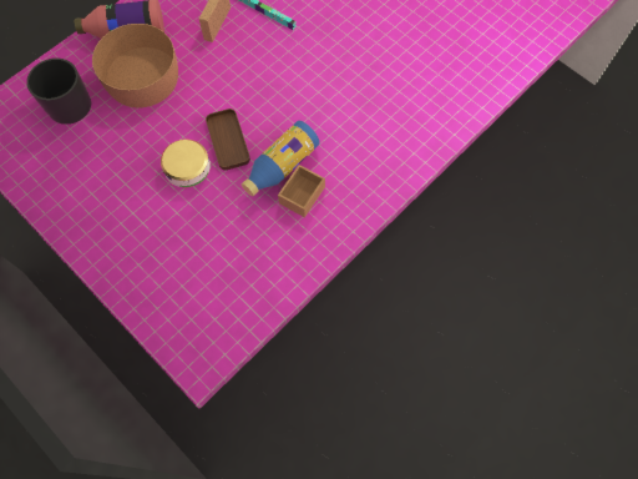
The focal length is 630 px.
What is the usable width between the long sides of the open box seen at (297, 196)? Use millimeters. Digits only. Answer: 48
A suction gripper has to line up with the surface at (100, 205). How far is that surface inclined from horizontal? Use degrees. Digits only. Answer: 0
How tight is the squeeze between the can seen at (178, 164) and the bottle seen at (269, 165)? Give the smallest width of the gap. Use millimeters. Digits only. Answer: 74
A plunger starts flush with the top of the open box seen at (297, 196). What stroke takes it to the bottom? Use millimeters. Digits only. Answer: 31
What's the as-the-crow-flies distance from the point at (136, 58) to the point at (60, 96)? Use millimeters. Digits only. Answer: 194
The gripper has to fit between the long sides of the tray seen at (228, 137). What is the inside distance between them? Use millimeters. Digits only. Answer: 55
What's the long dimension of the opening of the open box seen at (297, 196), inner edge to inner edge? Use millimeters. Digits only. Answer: 64
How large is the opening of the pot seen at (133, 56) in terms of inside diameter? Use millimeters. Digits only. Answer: 150
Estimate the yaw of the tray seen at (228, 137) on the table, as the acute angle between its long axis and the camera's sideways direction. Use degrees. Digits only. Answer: 72
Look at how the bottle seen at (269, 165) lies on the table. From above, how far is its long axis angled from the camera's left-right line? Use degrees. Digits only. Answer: 48
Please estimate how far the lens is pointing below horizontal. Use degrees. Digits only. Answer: 68
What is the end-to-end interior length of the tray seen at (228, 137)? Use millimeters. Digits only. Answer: 117
